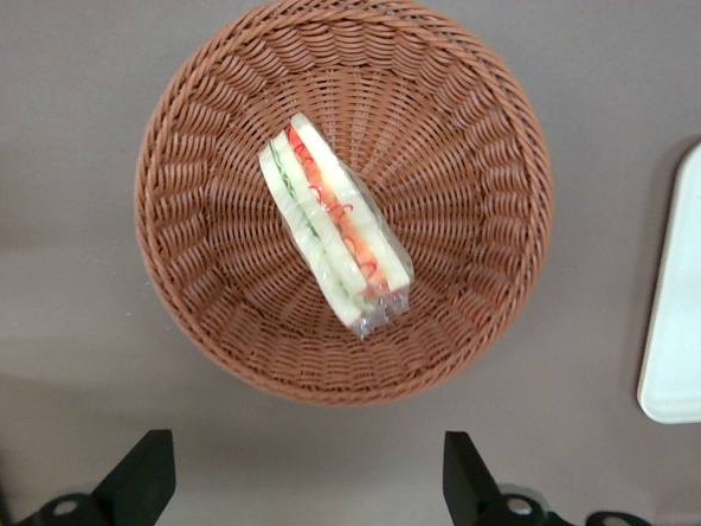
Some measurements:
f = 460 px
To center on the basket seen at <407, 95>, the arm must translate right.
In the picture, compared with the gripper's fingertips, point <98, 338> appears higher.
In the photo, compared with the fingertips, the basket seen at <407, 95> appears higher.
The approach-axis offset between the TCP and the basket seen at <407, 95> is 0.197 m.
